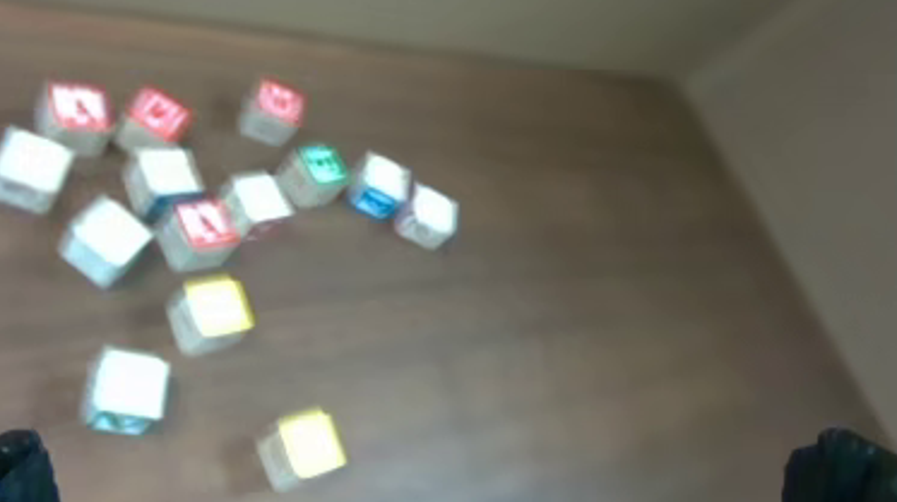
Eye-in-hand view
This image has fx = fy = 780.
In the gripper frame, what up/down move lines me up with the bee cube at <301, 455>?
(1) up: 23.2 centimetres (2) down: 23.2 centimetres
2
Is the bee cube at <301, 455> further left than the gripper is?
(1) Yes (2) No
1
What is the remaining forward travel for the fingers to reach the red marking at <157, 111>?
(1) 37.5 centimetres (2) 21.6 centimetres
1
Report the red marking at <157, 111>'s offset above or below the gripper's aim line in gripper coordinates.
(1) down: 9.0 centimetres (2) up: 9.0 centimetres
1
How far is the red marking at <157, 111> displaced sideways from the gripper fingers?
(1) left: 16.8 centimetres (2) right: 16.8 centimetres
1
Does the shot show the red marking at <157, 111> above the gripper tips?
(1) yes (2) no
1
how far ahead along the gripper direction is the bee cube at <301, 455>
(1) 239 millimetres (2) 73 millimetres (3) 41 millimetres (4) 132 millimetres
1
